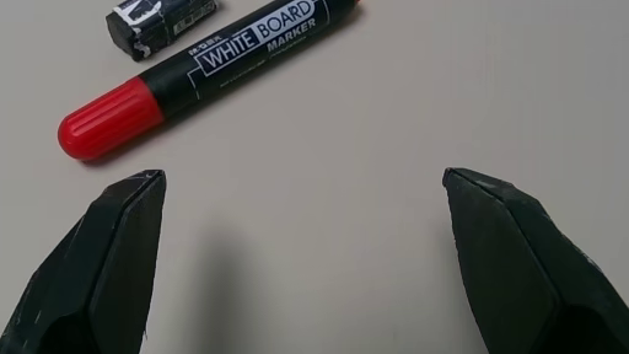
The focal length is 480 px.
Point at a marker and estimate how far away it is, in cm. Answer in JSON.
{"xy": [194, 76], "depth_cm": 16.3}
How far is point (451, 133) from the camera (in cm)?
17.6
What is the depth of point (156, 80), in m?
0.160
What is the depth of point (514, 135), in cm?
17.6
